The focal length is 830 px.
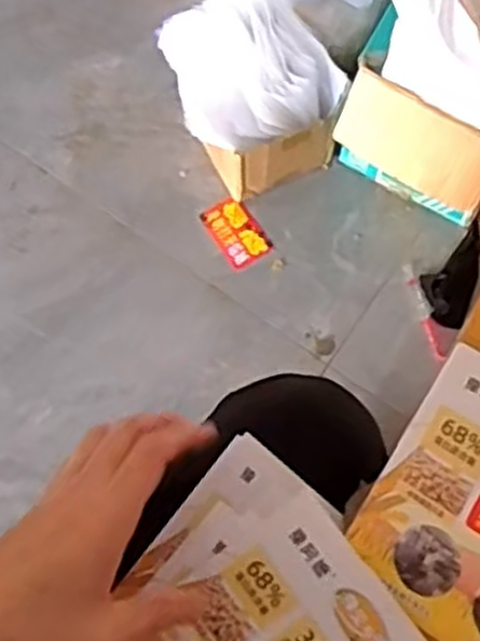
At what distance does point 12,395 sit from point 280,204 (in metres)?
0.397

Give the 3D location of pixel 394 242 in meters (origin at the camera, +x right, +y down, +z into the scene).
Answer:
(0.190, -0.098, 1.020)

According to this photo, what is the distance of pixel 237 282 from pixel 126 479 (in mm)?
629

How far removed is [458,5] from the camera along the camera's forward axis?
2.430ft

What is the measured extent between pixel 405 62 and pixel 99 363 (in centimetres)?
49.0

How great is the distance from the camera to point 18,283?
3.360 ft

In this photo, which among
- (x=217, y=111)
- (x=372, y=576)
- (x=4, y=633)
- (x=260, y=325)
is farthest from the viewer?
(x=260, y=325)

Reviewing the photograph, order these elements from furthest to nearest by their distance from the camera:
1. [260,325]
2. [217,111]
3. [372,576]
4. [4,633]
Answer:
[260,325], [217,111], [372,576], [4,633]

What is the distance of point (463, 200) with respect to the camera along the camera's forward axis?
33.93 inches

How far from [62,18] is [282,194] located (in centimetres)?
40.6

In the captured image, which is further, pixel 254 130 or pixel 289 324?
pixel 289 324

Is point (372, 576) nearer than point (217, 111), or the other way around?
point (372, 576)

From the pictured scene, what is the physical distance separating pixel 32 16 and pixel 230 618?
933 mm

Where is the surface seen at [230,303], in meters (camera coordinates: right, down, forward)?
(-0.012, -0.022, 1.003)

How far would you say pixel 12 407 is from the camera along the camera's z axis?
3.214 feet

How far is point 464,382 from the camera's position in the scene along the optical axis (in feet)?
1.502

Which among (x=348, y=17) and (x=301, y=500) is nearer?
(x=301, y=500)

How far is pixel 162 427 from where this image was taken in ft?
1.351

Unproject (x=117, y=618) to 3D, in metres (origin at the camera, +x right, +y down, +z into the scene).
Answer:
(-0.054, 0.130, 0.381)

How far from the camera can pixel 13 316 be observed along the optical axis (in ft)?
3.321

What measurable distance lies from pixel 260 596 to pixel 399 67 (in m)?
0.580

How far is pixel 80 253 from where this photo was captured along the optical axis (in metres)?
1.026

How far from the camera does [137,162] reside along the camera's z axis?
1.060 meters
